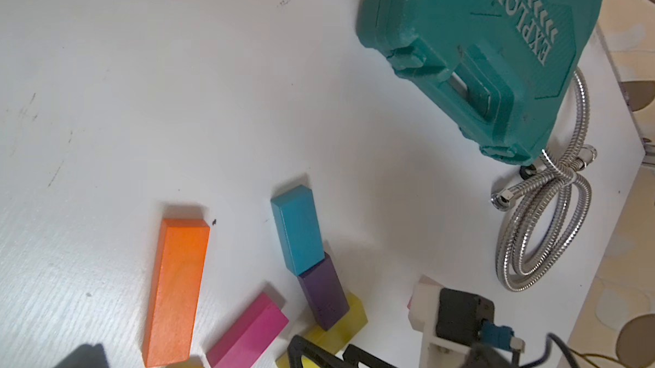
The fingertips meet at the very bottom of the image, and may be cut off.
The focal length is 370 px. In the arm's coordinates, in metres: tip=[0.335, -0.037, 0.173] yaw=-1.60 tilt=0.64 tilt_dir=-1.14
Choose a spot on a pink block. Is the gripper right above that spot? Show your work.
Pink block: at (260, 325)
Spot straight below the gripper: (142, 199)
Error right in the picture ≈ 0.074 m
Error up in the picture ≈ -0.103 m
Picture right, in the arm's axes = (cos(yaw), sin(yaw)) = (cos(-1.60), sin(-1.60)) = (-0.029, -1.000)
Picture up, in the arm's axes = (-sin(yaw), cos(yaw)) = (1.000, -0.029)
Move = error right × picture right + error up × picture up = 0.074 × (-0.029, -1.000) + (-0.103) × (1.000, -0.029) = (-0.105, -0.071) m
Target = tip + move = (0.335, -0.037) + (-0.105, -0.071) = (0.230, -0.108) m
Distance to move = √((-0.105)² + (-0.071)²) = 0.127 m
Lined up (within 0.02 m)? 0.127 ≥ 0.02, so no
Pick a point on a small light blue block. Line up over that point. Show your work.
Small light blue block: at (293, 206)
Spot straight below the gripper: (142, 199)
Error right in the picture ≈ 0.101 m
Error up in the picture ≈ -0.019 m
Picture right, in the arm's axes = (cos(yaw), sin(yaw)) = (cos(-1.60), sin(-1.60)) = (-0.029, -1.000)
Picture up, in the arm's axes = (-sin(yaw), cos(yaw)) = (1.000, -0.029)
Move = error right × picture right + error up × picture up = 0.101 × (-0.029, -1.000) + (-0.019) × (1.000, -0.029) = (-0.022, -0.100) m
Target = tip + move = (0.335, -0.037) + (-0.022, -0.100) = (0.313, -0.137) m
Distance to move = √((-0.022)² + (-0.100)²) = 0.102 m
Already lined up (within 0.02 m)? 0.102 ≥ 0.02, so no
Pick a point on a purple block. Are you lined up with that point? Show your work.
Purple block: at (326, 296)
Spot straight below the gripper: (142, 199)
Error right in the picture ≈ 0.136 m
Error up in the picture ≈ -0.100 m
Picture right, in the arm's axes = (cos(yaw), sin(yaw)) = (cos(-1.60), sin(-1.60)) = (-0.029, -1.000)
Picture up, in the arm's axes = (-sin(yaw), cos(yaw)) = (1.000, -0.029)
Move = error right × picture right + error up × picture up = 0.136 × (-0.029, -1.000) + (-0.100) × (1.000, -0.029) = (-0.104, -0.133) m
Target = tip + move = (0.335, -0.037) + (-0.104, -0.133) = (0.231, -0.170) m
Distance to move = √((-0.104)² + (-0.133)²) = 0.169 m
Lined up (within 0.02 m)? 0.169 ≥ 0.02, so no
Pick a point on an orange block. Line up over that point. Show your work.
Orange block: at (183, 234)
Spot straight below the gripper: (142, 199)
Error right in the picture ≈ 0.020 m
Error up in the picture ≈ -0.021 m
Picture right, in the arm's axes = (cos(yaw), sin(yaw)) = (cos(-1.60), sin(-1.60)) = (-0.029, -1.000)
Picture up, in the arm's axes = (-sin(yaw), cos(yaw)) = (1.000, -0.029)
Move = error right × picture right + error up × picture up = 0.020 × (-0.029, -1.000) + (-0.021) × (1.000, -0.029) = (-0.022, -0.019) m
Target = tip + move = (0.335, -0.037) + (-0.022, -0.019) = (0.313, -0.056) m
Distance to move = √((-0.022)² + (-0.019)²) = 0.029 m
Already lined up (within 0.02 m)? 0.029 ≥ 0.02, so no
